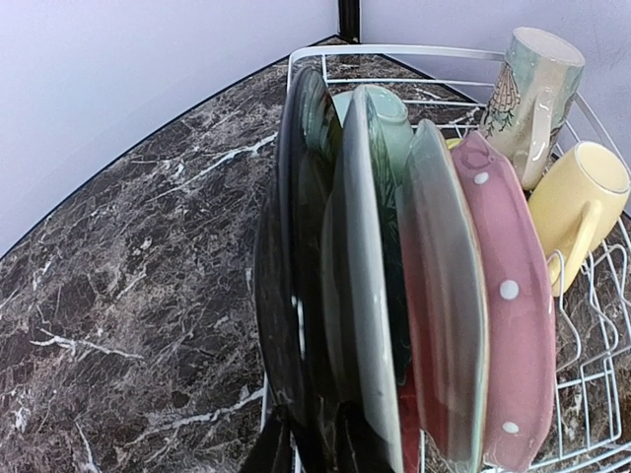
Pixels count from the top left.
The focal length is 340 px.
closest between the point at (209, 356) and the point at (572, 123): The point at (209, 356)
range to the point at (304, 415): 7 centimeters
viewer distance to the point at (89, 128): 39 centimeters
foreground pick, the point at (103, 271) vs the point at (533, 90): The point at (533, 90)
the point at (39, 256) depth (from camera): 35 centimeters
